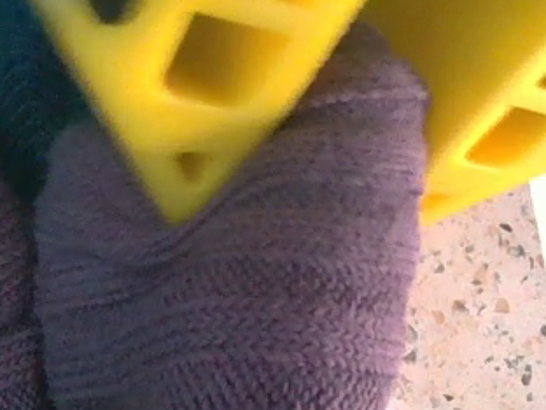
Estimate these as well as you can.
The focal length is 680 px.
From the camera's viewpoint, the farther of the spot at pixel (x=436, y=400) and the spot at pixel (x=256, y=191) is the spot at pixel (x=436, y=400).
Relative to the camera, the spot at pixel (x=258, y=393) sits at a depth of 6.6 cm.
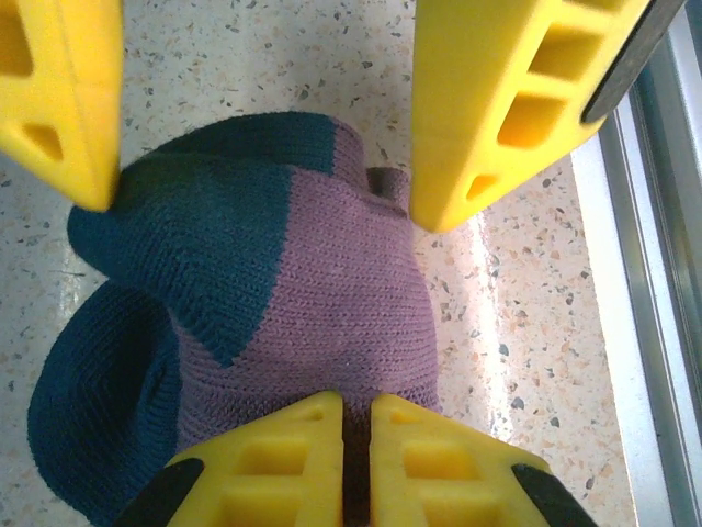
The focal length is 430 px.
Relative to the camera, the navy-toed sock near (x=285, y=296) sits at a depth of 7.9 cm.
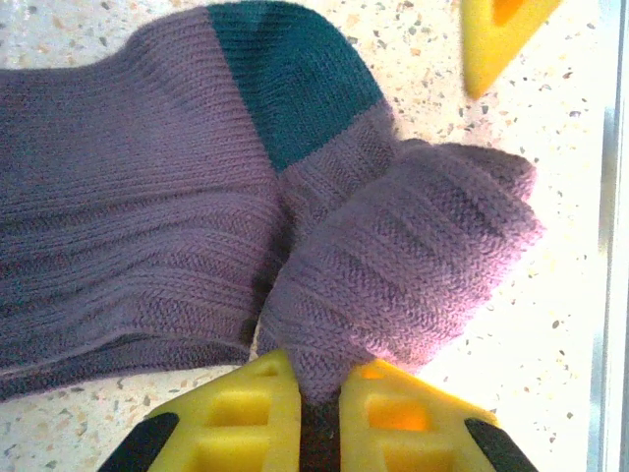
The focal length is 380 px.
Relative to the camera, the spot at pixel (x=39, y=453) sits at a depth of 10.3 cm.
